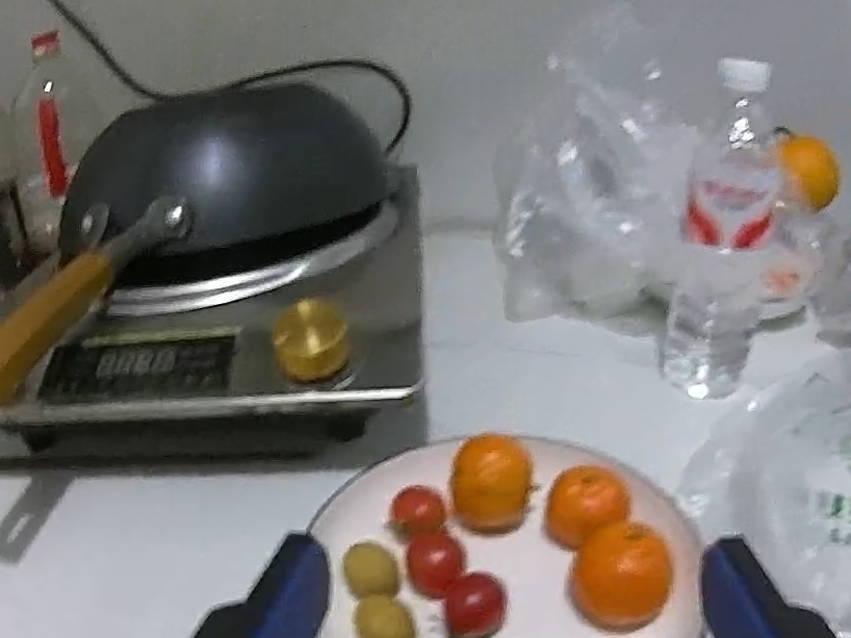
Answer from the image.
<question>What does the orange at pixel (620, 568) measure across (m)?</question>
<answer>~0.042 metres.</answer>
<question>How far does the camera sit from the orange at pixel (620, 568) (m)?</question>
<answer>~0.246 metres.</answer>
